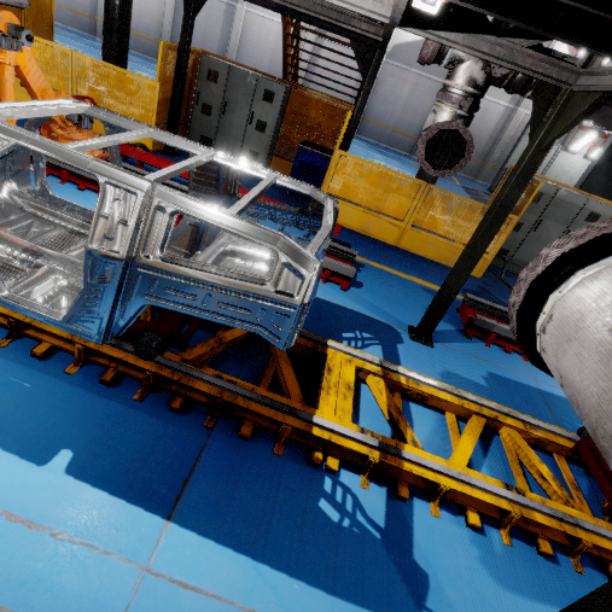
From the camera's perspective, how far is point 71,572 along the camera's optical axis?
2.24 m

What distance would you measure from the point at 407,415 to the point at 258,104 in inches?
311

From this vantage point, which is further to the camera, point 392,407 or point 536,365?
point 392,407

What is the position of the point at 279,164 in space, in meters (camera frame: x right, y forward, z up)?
(-0.73, 10.29, 3.82)

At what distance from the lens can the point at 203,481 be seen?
116 inches

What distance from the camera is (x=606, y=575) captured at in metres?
3.54

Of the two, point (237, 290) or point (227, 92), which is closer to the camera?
point (237, 290)

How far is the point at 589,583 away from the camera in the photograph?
3.41 meters

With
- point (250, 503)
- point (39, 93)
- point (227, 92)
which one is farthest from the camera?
point (227, 92)

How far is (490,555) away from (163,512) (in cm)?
264

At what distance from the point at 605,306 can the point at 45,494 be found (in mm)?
3146

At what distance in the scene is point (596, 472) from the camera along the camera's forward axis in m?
4.01

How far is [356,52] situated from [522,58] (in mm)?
4388

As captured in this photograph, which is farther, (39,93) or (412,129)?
(412,129)

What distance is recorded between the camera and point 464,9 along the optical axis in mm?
3910

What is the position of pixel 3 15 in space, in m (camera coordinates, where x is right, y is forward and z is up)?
(-3.64, 4.37, 3.50)

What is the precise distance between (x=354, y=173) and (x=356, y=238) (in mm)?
1379

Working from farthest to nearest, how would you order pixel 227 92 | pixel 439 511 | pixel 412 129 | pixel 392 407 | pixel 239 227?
pixel 412 129 → pixel 227 92 → pixel 392 407 → pixel 439 511 → pixel 239 227

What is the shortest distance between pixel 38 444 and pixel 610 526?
4902 mm

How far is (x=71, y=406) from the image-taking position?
3059 mm

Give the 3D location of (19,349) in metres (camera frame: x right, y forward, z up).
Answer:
(-2.53, 3.31, -0.38)

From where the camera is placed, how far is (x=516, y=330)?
137cm

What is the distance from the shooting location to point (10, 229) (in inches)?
161
